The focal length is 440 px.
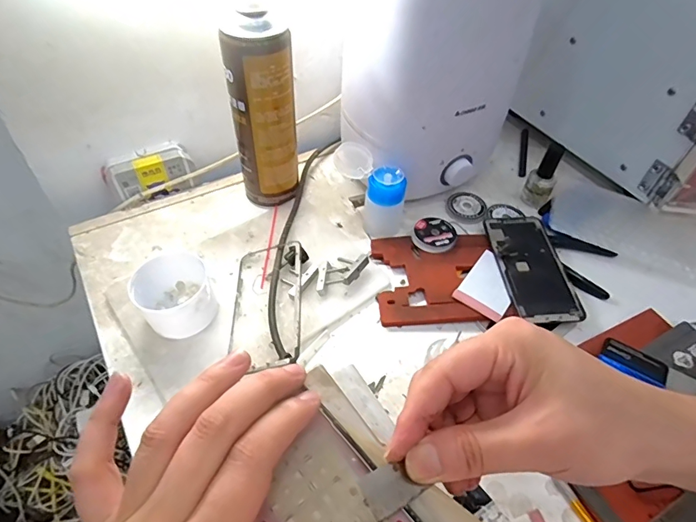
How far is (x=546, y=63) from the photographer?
1.809ft

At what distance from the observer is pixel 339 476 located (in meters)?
0.200

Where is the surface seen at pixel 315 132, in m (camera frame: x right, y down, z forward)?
(-0.044, -0.174, 0.603)

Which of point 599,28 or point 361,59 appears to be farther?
point 599,28

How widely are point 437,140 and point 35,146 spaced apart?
406mm

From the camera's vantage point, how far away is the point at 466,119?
45.5 cm

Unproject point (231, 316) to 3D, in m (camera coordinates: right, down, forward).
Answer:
(-0.109, 0.052, 0.416)

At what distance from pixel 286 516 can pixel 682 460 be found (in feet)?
0.563

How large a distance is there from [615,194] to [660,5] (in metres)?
0.192

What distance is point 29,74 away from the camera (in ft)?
1.331

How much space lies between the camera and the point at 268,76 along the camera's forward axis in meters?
0.403

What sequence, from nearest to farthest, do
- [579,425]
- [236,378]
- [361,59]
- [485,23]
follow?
[579,425] → [236,378] → [485,23] → [361,59]

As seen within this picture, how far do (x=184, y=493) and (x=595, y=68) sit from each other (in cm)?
59.4

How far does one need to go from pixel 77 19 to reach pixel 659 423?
1.706 ft

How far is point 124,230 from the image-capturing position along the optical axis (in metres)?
0.487

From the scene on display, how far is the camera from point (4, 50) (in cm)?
38.6

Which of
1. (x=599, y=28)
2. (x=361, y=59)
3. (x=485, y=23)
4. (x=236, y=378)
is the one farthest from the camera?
(x=599, y=28)

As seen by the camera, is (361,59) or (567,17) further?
(567,17)

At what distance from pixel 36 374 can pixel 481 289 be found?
2.805 ft

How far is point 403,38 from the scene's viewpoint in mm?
388

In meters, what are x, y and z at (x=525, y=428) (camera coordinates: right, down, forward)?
(0.076, 0.071, 0.190)

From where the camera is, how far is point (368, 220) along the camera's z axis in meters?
0.492
